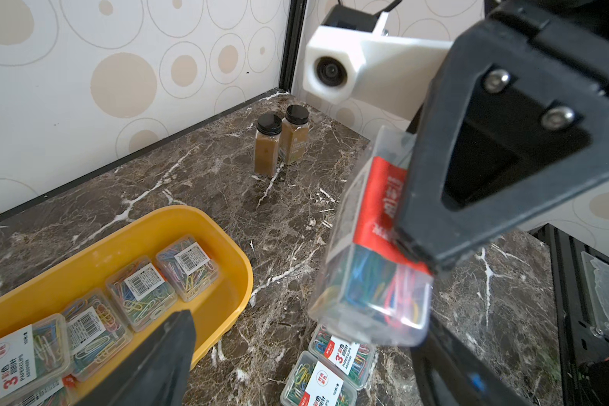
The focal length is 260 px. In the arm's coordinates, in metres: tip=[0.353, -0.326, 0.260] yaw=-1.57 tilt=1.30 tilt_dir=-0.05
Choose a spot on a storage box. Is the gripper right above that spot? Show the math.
Storage box: pixel (113, 250)
Going straight down, the gripper lands at: (300, 323)
Error right in the image: about -0.183 m
Error up in the image: about 0.128 m
Image right, in the arm's axes = (cos(yaw), sin(yaw)) = (cos(-1.57), sin(-1.57)) = (0.001, -1.000)
Image up, in the arm's axes = (-sin(yaw), cos(yaw)) = (1.000, 0.001)
Move = error right * image right + error up * image up = -0.183 * (0.001, -1.000) + 0.128 * (1.000, 0.001) = (0.128, 0.183) m
Goal = tip + move = (0.353, -0.326) + (0.128, 0.183) = (0.481, -0.143) m
Length of the move = sqrt(0.128^2 + 0.183^2) = 0.223 m
Lined up (within 0.02 m)? 0.223 >= 0.02, so no
